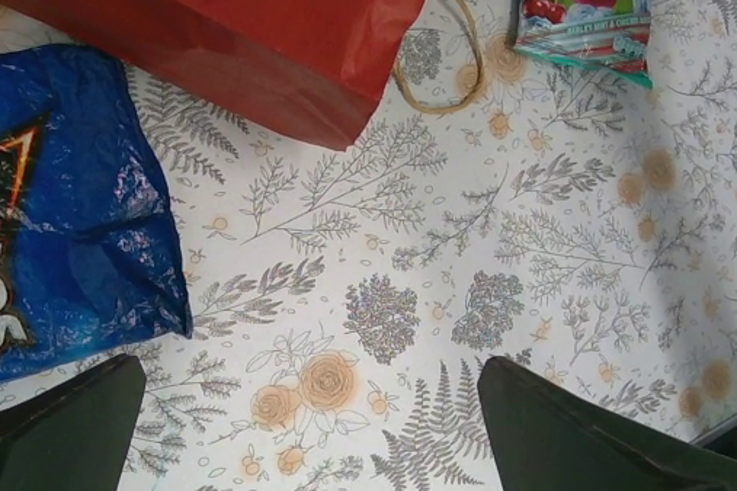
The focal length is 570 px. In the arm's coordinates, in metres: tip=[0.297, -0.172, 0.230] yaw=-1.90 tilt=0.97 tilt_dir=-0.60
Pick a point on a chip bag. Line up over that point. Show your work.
Chip bag: pixel (18, 253)
Where the gripper would land: (191, 339)
Offset right in the picture ~ -0.092 m
Offset up in the picture ~ 0.047 m
Picture right, in the arm's axes = (cos(yaw), sin(yaw)) = (cos(-1.90), sin(-1.90)) = (-0.323, -0.946)
Picture up, in the arm's axes = (-sin(yaw), cos(yaw)) = (0.946, -0.323)
Move = offset right * picture right + offset up * picture up = -0.092 * (-0.323, -0.946) + 0.047 * (0.946, -0.323) = (0.074, 0.072) m
Target = tip + move = (0.297, -0.172) + (0.074, 0.072) = (0.371, -0.100) m
Length of the move = sqrt(0.074**2 + 0.072**2) = 0.103 m
Lined up before moving (within 0.02 m)? 0.103 >= 0.02, so no
